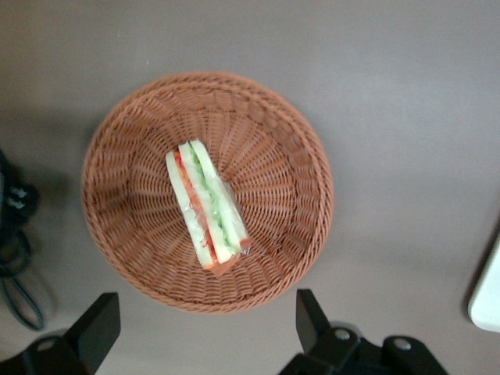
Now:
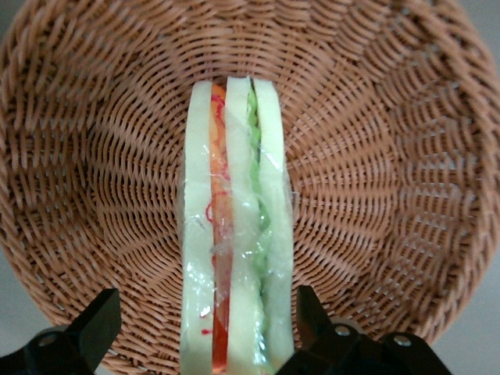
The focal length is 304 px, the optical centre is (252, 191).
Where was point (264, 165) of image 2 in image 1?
[206, 177]
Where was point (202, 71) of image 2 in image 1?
[167, 146]
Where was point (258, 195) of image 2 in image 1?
[207, 190]
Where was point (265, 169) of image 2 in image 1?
[207, 179]
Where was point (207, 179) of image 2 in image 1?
[185, 193]
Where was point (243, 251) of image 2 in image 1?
[209, 215]
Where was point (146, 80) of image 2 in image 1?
[143, 162]
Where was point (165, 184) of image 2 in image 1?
[174, 207]
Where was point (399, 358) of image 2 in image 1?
on the gripper
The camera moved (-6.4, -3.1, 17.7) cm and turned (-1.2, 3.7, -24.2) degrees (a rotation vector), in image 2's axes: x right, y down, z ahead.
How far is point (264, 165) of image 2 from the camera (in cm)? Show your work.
Match in image 1: (206, 177)
Lens distortion: small
Corrected for the turn = (206, 177) rotated by (1.2, -3.7, 24.2) degrees = (197, 149)
Disparity in x = 197 - 264 = -67 px
Pixels from centre = 197 - 252 = -55 px
Depth = (focal length × move right - pixels from centre × move ahead) / disparity = (304 × (-6.4) - (-55) × 17.7) / (-67) = (-1945.6 - (-973.5)) / (-67) = -972.1 / (-67) = 14.5 cm
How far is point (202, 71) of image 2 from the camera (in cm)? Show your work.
Match in image 1: (167, 146)
Lens distortion: small
Corrected for the turn = (167, 146) rotated by (1.2, -3.7, 24.2) degrees = (174, 103)
Disparity in y = 103 - 71 = 32 px
Pixels from centre = 103 - 191 = -88 px
Depth = (focal length × move down - pixels from centre × move ahead) / disparity = (304 × (-3.1) - (-88) × 17.7) / 32 = (-942.4 - (-1557.6)) / 32 = 615.2 / 32 = 19.2 cm
